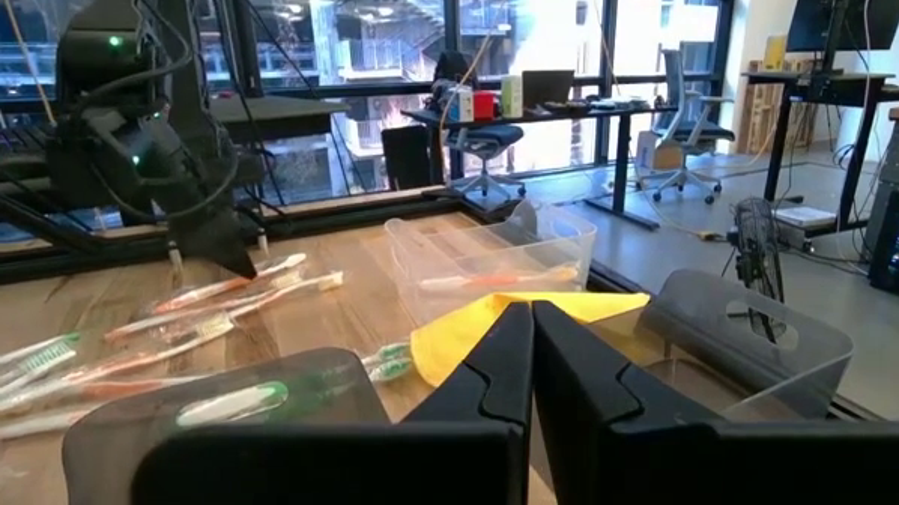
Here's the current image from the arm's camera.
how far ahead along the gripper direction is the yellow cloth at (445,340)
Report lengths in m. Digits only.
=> 0.236
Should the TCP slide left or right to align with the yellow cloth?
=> left
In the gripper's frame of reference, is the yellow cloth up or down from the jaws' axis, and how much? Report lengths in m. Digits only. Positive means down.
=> 0.158
